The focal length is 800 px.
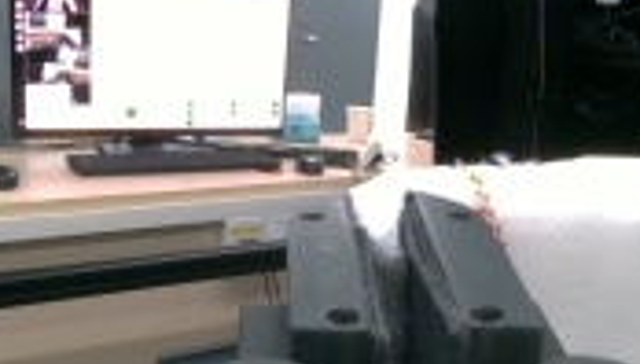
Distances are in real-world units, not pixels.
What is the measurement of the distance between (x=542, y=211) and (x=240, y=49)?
1.694 m

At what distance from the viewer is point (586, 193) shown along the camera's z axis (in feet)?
0.485

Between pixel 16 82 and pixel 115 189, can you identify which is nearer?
pixel 115 189

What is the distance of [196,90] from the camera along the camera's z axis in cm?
177.1

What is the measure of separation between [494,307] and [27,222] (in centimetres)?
130.3

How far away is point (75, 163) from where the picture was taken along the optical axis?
155.8 cm

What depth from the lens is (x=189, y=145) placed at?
1.773 metres

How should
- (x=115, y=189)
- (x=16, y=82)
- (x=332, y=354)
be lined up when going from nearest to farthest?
(x=332, y=354) → (x=115, y=189) → (x=16, y=82)

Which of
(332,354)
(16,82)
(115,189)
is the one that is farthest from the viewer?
(16,82)

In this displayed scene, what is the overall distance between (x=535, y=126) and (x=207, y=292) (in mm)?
683

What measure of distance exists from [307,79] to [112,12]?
3611 mm

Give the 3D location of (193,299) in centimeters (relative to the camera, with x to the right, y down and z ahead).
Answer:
(-24.6, 22.8, 152.8)

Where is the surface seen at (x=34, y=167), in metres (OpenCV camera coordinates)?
(-0.560, -0.028, 1.551)

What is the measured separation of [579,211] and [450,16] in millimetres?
1273

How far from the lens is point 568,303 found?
147mm

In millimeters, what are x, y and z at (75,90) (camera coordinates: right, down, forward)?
(-508, -190, 1651)

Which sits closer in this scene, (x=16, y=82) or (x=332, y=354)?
(x=332, y=354)

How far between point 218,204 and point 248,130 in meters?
0.413

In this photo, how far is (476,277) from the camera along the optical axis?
7.4 cm

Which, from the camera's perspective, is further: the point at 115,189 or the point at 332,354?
the point at 115,189

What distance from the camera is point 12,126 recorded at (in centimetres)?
161.7

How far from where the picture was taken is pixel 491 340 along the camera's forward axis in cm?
6.5

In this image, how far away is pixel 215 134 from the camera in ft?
5.970
